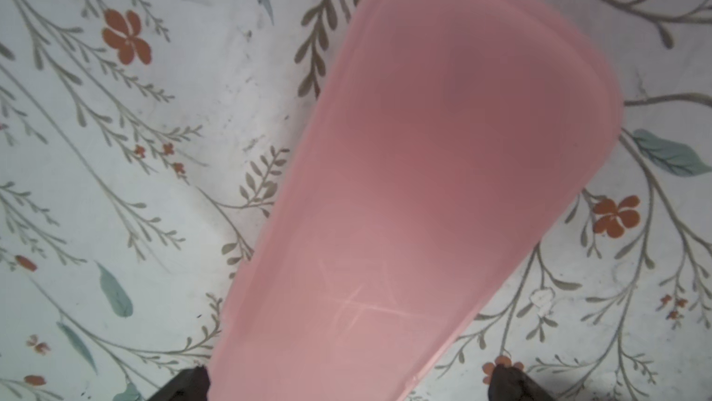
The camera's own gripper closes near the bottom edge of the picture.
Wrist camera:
To be aimed dead at the pink case located at (x=417, y=173), I should move in my camera view up.
With respect to the gripper tips, the lateral displacement of the pink case located at (x=417, y=173) is 1.8 centimetres right.
The fingertips would come level with the pink case located at (x=417, y=173) after a forward move of 3.1 centimetres.
